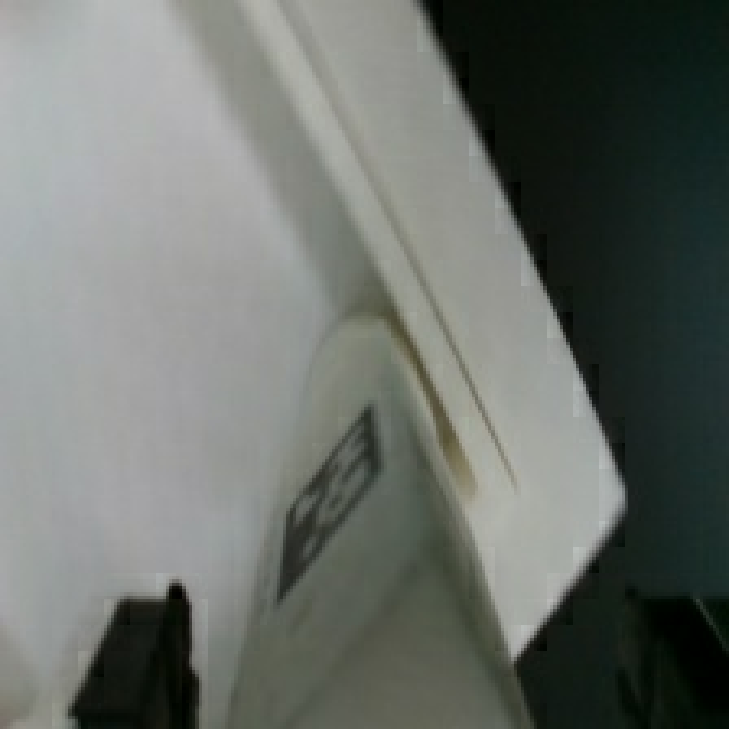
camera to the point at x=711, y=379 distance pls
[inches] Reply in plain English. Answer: 6.1 inches or so.
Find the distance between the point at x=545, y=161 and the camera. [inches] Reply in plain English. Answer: About 5.6 inches from the camera.
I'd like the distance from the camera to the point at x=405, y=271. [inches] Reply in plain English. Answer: It's 4.6 inches away.
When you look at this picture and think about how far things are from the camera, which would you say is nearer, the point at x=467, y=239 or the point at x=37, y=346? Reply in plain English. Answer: The point at x=467, y=239 is nearer the lens.
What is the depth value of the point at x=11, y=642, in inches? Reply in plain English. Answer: About 5.8 inches from the camera.
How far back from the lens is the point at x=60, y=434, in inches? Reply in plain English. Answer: The camera is 5.6 inches from the point at x=60, y=434.
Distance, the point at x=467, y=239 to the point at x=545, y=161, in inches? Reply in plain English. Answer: Just about 1.6 inches.
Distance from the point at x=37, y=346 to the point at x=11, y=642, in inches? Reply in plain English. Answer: Straight line: 2.0 inches.
